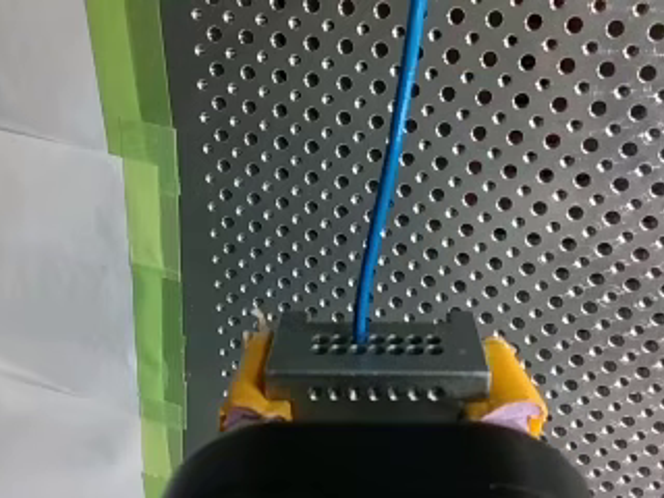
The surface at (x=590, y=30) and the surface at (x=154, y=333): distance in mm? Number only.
370
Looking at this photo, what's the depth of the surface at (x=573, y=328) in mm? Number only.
387
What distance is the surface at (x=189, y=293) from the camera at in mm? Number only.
467
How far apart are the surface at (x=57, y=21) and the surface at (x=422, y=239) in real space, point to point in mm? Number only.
265
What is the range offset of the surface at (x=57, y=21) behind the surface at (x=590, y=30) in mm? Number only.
90
